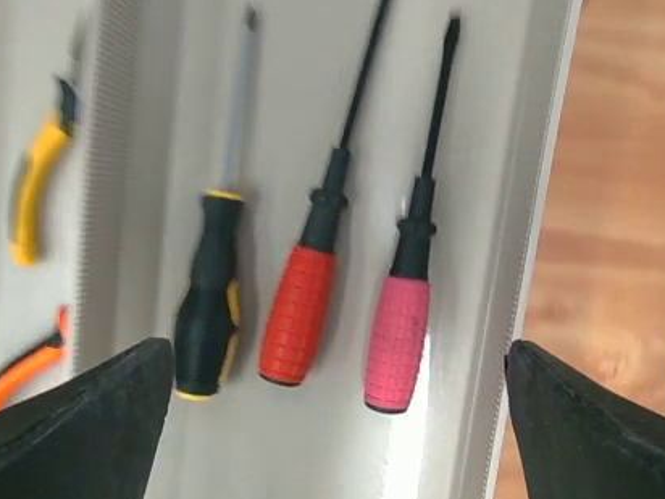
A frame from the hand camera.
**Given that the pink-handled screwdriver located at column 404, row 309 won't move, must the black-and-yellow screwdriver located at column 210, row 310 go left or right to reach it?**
Right

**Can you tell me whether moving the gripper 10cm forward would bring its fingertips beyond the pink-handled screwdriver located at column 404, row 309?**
Yes

